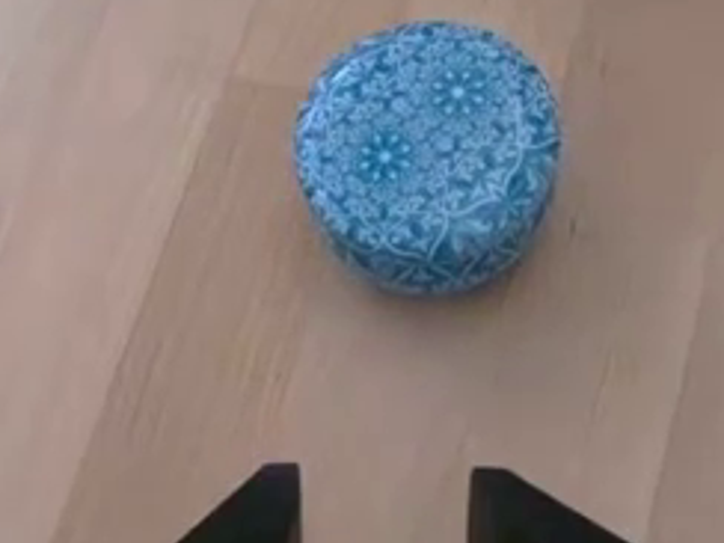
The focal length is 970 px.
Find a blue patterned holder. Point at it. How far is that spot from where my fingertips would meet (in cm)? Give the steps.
Where the fingertips would meet: at (399, 512), depth ≈ 10.9 cm
Blue patterned holder: at (431, 111), depth ≈ 21.7 cm
Ahead = object depth − fingertip depth = 21.7 − 10.9 = 10.8 cm
Right of the fingertips ≈ 1.8 cm
Down from the fingertips ≈ -7.2 cm
Straight-line distance = √(ahead² + right² + down²) = √(10.8² + 1.8² + (-7.2)²) = 13.1 cm
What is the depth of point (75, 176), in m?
0.274
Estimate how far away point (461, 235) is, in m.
0.208
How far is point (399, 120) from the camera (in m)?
0.217
